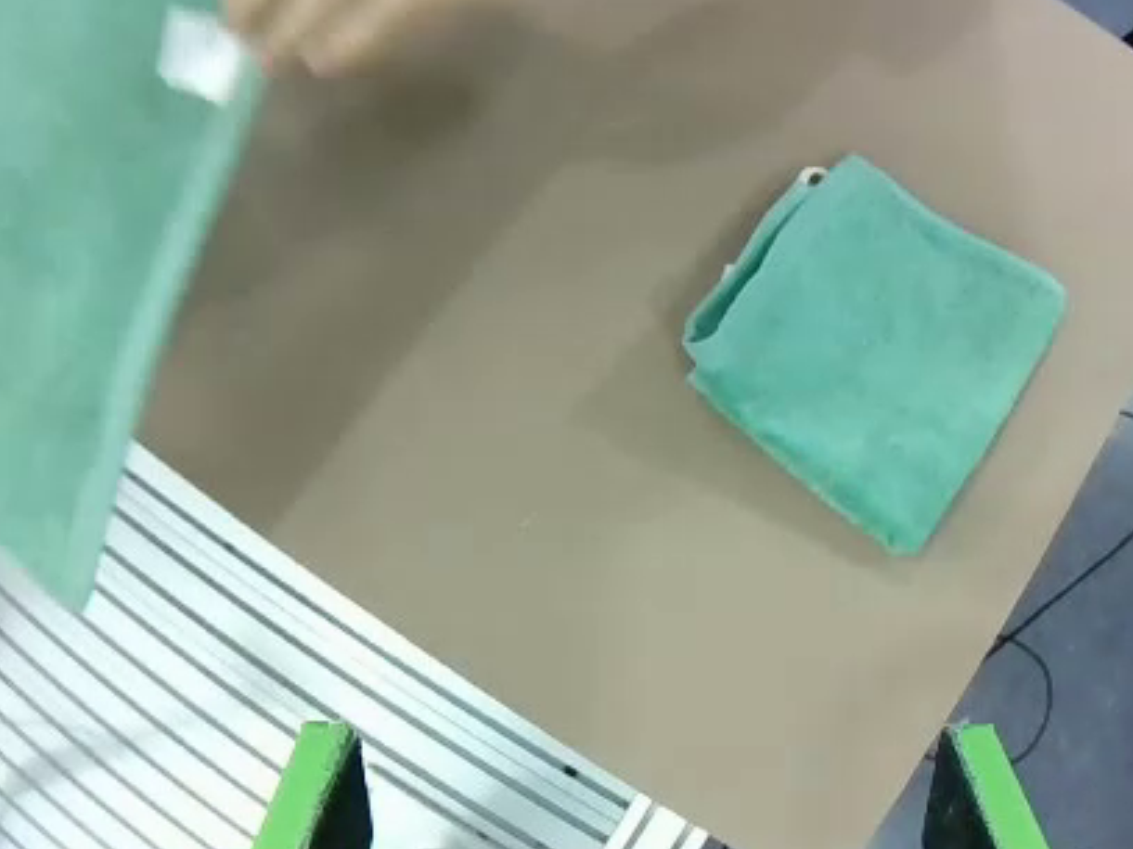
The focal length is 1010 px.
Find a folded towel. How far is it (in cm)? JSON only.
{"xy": [875, 349], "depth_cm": 57.0}
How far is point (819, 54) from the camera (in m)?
0.621
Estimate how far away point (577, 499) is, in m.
0.585
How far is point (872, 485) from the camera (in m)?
0.552
